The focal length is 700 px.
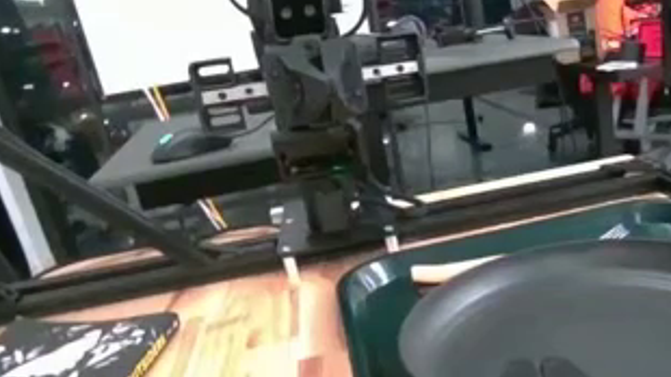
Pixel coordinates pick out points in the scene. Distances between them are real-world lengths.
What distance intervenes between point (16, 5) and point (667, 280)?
12.380 ft

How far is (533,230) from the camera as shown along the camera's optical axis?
2.167 ft

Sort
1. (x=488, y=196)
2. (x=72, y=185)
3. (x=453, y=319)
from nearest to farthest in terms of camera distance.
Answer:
(x=453, y=319)
(x=72, y=185)
(x=488, y=196)

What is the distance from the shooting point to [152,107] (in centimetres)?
326.0

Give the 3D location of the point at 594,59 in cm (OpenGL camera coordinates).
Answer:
(95.9, 48.5, -252.6)

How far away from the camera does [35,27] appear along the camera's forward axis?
3753mm

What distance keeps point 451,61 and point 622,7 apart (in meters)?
1.80

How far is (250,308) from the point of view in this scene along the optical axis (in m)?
0.66

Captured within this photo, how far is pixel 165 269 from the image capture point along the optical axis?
762 millimetres

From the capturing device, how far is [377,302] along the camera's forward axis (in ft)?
1.97

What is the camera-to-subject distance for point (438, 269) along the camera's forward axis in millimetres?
620

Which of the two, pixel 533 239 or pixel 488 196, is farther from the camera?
pixel 488 196

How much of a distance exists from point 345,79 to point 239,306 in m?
0.24

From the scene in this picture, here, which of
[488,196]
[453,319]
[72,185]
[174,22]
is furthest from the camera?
[174,22]

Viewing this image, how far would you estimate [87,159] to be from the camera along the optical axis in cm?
388.9

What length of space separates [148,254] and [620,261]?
529 mm

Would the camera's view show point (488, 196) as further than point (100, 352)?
Yes

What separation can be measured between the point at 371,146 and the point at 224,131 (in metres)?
0.39

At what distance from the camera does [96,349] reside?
0.60 m

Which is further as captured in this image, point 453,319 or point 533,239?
point 533,239

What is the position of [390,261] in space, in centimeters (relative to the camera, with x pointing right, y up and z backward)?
(5.3, -6.8, -65.3)

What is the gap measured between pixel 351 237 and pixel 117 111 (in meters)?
2.77

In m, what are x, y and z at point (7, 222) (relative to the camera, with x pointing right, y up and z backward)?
(-1.506, -0.175, -3.655)
